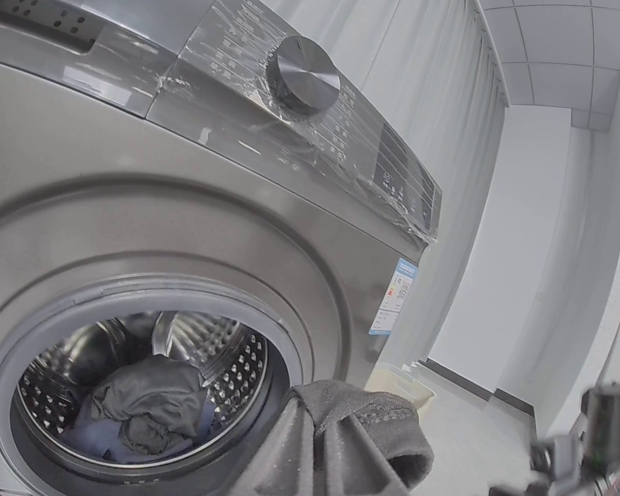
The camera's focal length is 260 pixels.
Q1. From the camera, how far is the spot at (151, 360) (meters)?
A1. About 0.367 meters

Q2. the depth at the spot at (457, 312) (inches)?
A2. About 87.6 inches

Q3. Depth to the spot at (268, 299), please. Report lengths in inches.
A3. About 9.0 inches

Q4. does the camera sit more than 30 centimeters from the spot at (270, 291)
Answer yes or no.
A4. No

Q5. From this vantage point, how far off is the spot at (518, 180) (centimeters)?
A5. About 210.4 centimeters

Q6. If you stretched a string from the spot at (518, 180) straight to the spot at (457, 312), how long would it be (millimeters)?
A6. About 1445 millimeters

